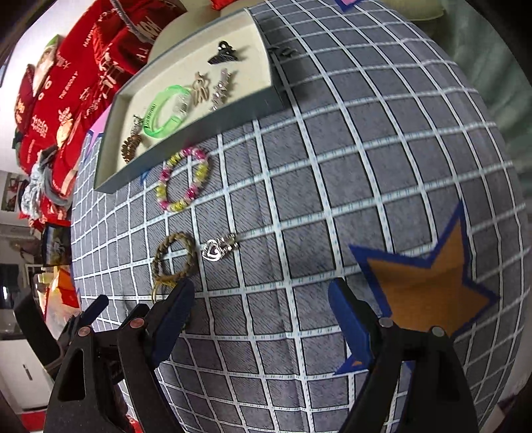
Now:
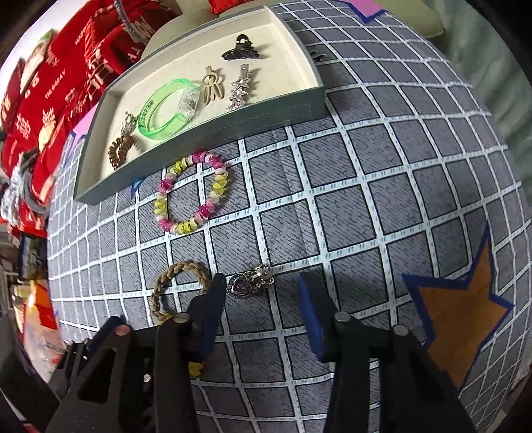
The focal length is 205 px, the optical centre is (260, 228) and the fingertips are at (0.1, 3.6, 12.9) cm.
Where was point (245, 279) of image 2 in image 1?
[217, 245]
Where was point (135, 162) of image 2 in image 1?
[142, 157]
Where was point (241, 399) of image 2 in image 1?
[216, 352]
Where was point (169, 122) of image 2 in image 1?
[166, 123]
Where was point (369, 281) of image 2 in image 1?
[316, 249]
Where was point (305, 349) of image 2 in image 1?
[261, 306]
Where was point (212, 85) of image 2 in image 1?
[199, 89]
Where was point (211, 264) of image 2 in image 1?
[195, 234]
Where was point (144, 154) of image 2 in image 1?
[149, 150]
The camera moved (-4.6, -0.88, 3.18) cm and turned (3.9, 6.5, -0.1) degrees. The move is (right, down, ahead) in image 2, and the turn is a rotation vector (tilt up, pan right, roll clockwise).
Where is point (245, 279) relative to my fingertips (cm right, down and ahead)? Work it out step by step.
Match in image 1: (217, 245)
Lens distortion: small
Corrected for the turn = (217, 245) rotated by (-3.9, -6.5, 0.1) degrees = (192, 260)
Shift in x = 192 − 245 = -53 px
Pixels from centre = 192 − 260 = -68 px
Depth = (focal length × move right − pixels from centre × move ahead) ÷ shift = (205 × (-4.6) − (-68) × 3.18) ÷ (-53) = (-943 − (-216.24)) ÷ (-53) = -726.76 ÷ (-53) = 13.7 cm
Right of the camera = (x − centre x) × depth ÷ focal length = (245 − 260) × 13.7 ÷ 205 = -1.0 cm
Down from the camera = (y − centre y) × depth ÷ focal length = (279 − 228) × 13.7 ÷ 205 = 3.4 cm
From the fingertips = (right, down, depth) − fingertips = (-1.0, 3.4, 13.7) − (0.1, 3.6, 12.9) = (-1.1, -0.2, 0.8) cm
Between the fingers? maybe
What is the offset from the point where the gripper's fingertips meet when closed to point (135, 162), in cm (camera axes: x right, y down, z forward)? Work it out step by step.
Match in image 1: (142, 157)
Lens distortion: too large to triangulate
Estimated depth ≈ 14.7 cm
Right of the camera ≈ -10.8 cm
Down from the camera ≈ -5.7 cm
From the fingertips = (right, down, depth) − fingertips = (-10.8, -5.7, 14.7) − (0.1, 3.6, 12.9) = (-10.9, -9.3, 1.8) cm
Between the fingers? no
